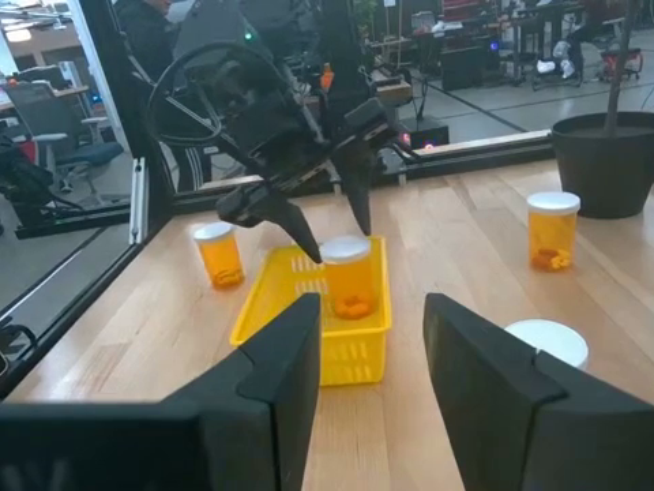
Quick one: fingertip distance to the pill bottle at [350, 283]? Round it. 28 cm from the fingertips.
